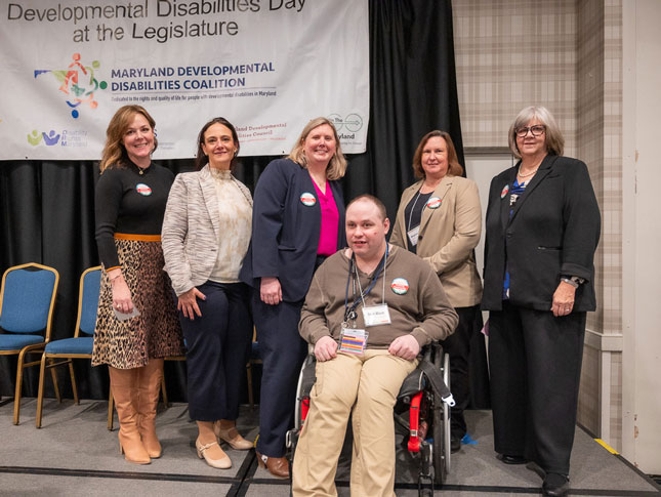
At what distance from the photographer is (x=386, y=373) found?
1712 mm

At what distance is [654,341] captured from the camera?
110 inches

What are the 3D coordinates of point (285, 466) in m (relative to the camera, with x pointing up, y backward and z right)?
(-0.96, -2.08, -0.20)

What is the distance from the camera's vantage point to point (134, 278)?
7.11 feet

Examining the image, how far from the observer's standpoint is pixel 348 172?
3.13 m

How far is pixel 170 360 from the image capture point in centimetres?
316

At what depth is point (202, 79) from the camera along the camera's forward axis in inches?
122

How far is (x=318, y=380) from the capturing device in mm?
1729

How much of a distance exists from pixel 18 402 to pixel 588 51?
4.07 meters

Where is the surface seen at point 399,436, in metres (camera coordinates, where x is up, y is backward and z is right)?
(-1.01, -2.54, 0.37)

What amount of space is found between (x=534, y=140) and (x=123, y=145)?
184cm

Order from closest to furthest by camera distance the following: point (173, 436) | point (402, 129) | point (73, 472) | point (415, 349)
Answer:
point (415, 349)
point (73, 472)
point (173, 436)
point (402, 129)

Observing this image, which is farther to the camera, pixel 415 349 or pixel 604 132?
pixel 604 132

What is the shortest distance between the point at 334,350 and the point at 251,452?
91cm

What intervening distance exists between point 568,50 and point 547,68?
172 mm

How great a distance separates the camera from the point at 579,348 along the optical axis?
1.95 m

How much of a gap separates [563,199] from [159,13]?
2771 millimetres

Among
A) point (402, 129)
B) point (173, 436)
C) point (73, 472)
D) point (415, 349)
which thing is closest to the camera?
point (415, 349)

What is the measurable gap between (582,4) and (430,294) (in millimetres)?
2433

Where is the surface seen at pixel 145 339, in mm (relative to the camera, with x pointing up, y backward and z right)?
(-420, -2172, -853)

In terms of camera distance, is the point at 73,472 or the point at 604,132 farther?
the point at 604,132

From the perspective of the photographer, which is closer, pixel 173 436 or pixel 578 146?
pixel 173 436

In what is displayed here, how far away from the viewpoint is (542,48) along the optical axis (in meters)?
3.12
